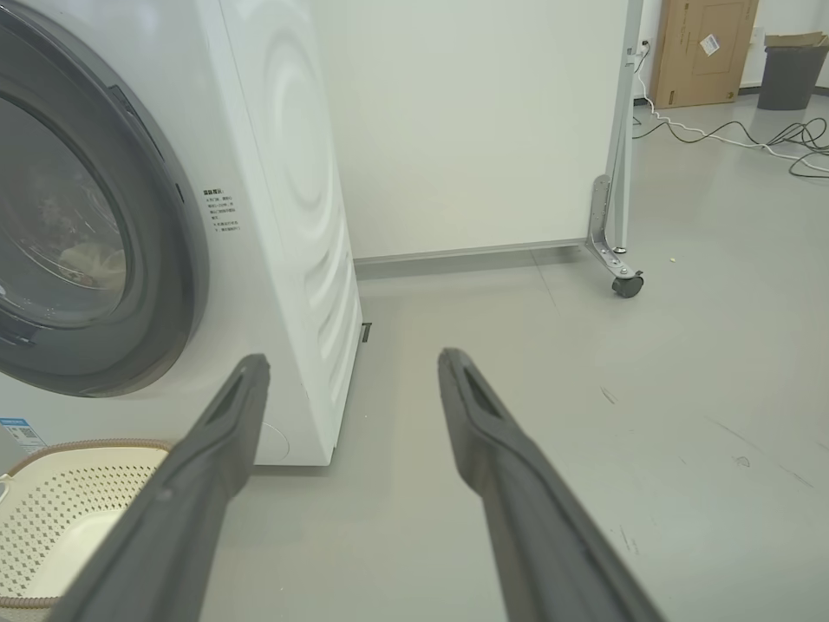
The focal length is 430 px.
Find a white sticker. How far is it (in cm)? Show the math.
Position in the image: (219, 202)
Opposite edges: (216, 188), (226, 231)
Size in pixels = sqrt((226 - 216)^2 + (231 - 188)^2) = 44 px
True size ≈ 4.6 cm
Depth = focal length * true size / size in pixels = 430 * 4.6 / 44 = 45.0 cm
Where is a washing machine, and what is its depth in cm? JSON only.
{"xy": [131, 111], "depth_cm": 39.9}
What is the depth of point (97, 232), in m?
0.60
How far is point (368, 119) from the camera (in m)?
1.01
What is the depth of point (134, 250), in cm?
47.9
